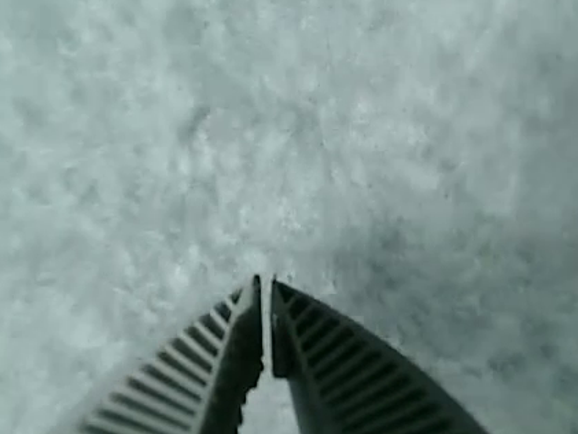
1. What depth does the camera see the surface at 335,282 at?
6.6 inches.
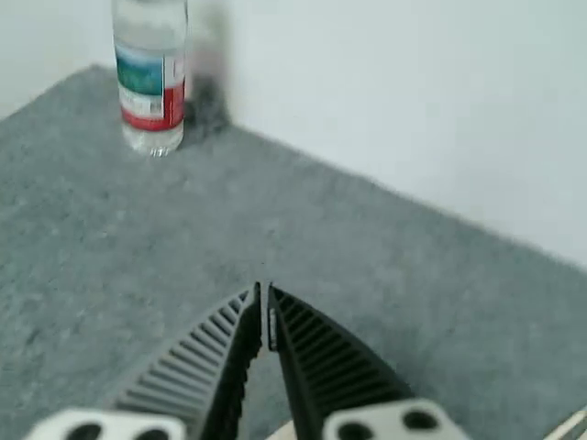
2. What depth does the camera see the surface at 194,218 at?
14.7 inches.
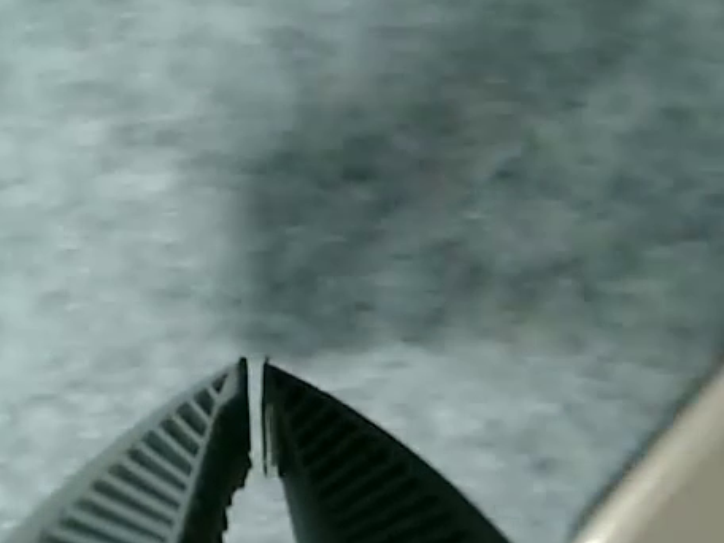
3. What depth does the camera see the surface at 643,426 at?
7.3 inches.
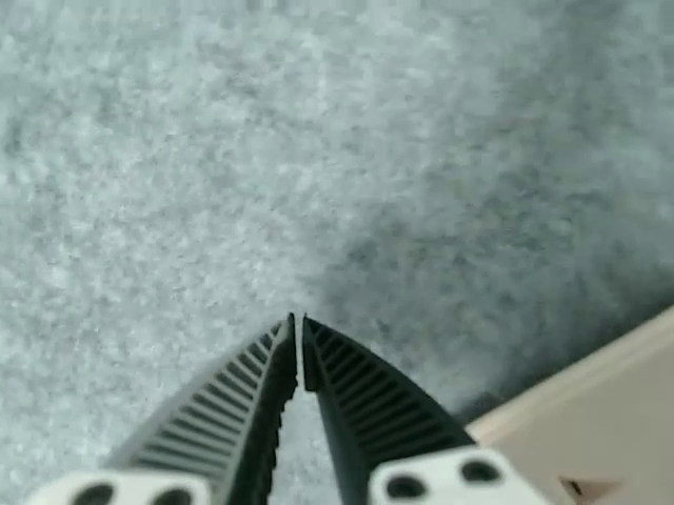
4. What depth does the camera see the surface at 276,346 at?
4.5 inches.
